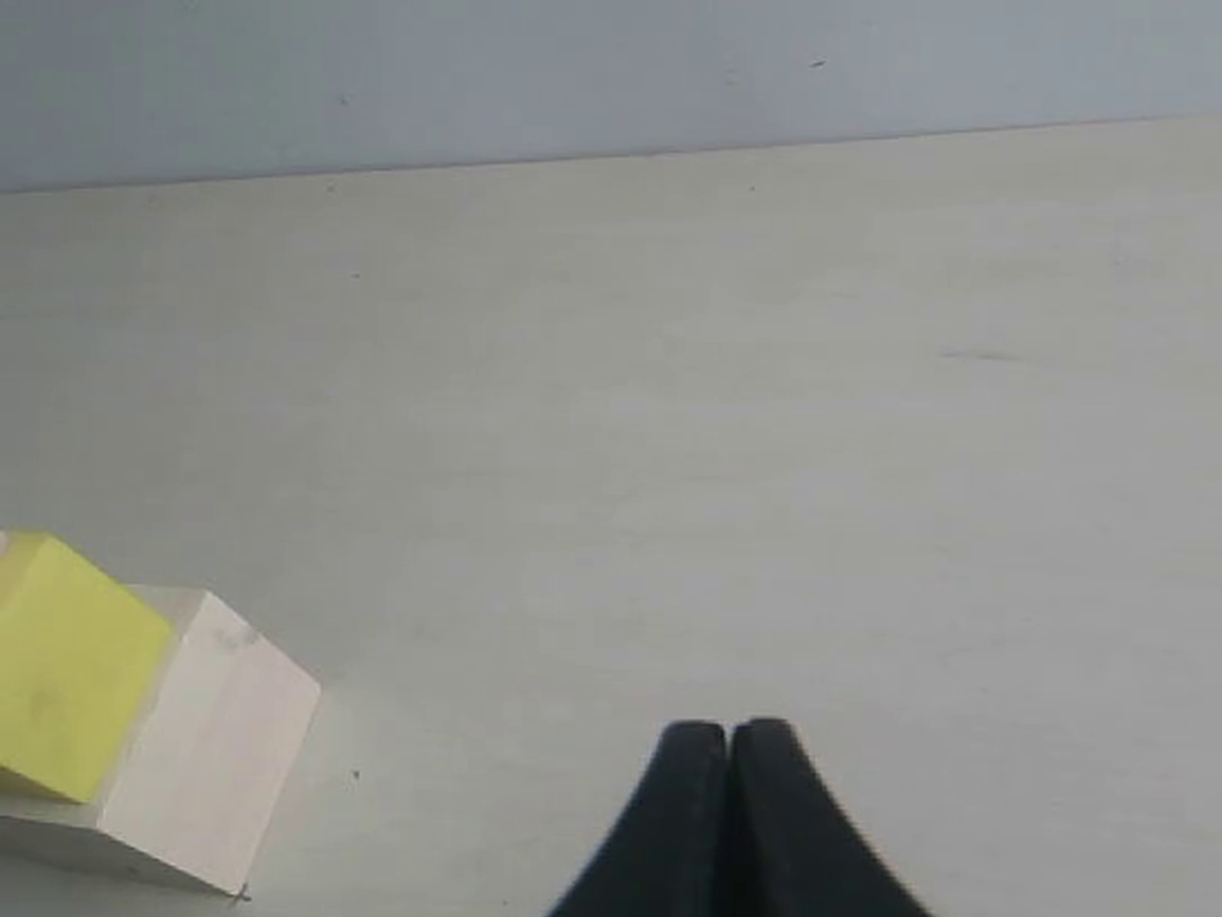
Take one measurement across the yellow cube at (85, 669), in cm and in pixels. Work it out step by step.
Actual size ~ 7.0 cm
Endpoints: (85, 560), (85, 799)
Size in pixels = 799 - 560 = 239 px
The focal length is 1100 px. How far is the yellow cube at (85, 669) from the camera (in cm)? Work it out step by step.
Distance = focal length * actual size / size in pixels = 1100 * 7.0 / 239 = 32.2 cm
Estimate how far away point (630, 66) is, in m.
0.54
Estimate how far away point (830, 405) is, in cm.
46.8
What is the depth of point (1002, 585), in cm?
40.5
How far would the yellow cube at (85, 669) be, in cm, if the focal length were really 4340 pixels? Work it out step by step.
Distance = focal length * actual size / size in pixels = 4340 * 7.0 / 239 = 127.1 cm
